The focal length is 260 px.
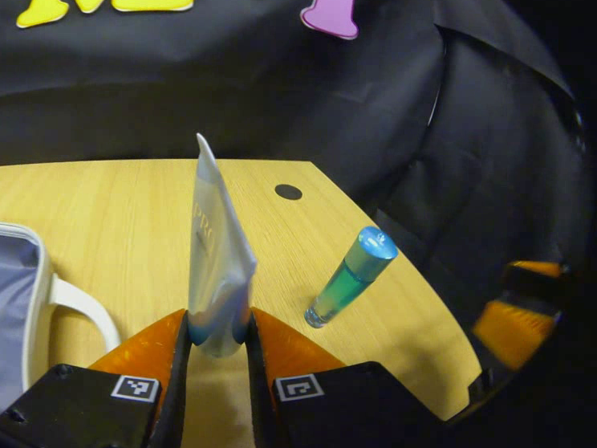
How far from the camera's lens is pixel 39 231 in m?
0.208

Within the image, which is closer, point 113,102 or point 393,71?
point 113,102

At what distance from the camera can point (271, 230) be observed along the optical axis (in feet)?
1.226

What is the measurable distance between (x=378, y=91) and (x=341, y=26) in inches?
8.31

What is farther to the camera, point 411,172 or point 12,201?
point 411,172

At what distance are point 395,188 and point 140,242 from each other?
721 millimetres

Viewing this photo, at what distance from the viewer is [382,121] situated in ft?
2.038

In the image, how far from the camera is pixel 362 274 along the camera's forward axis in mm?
197

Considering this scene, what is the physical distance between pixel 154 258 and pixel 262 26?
48.6 centimetres

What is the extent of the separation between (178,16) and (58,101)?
285 millimetres

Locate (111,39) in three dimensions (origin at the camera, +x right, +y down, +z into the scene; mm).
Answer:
(-280, -352, 224)

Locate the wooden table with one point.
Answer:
(112, 192)

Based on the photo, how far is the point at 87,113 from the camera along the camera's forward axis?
0.297 m

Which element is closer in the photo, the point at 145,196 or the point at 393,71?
the point at 145,196

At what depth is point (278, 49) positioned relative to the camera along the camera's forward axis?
1.255 ft

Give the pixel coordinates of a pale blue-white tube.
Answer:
(215, 256)

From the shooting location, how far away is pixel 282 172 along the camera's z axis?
537 mm

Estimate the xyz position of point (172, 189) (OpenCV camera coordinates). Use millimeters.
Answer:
(-208, -65, 382)

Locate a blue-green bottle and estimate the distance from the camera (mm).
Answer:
(351,277), 206 mm

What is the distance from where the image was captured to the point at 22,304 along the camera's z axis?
12.6cm
